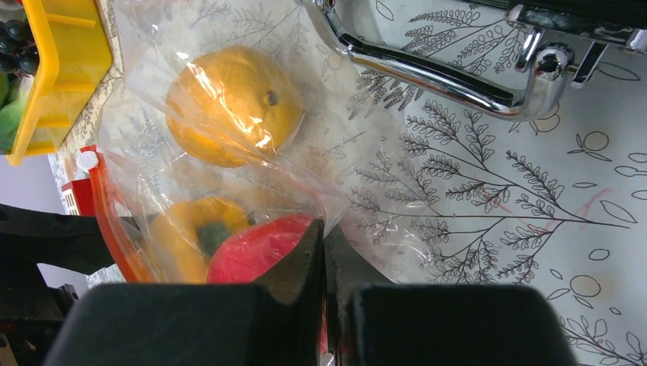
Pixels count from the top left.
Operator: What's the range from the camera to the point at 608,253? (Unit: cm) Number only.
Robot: 12
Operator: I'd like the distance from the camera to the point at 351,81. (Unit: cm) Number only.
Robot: 17
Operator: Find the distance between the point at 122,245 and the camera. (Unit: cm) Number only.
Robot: 21
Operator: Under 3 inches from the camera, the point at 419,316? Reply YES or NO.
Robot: YES
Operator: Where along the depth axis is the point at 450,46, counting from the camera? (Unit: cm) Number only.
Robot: 14
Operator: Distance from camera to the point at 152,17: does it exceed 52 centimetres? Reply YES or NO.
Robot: NO
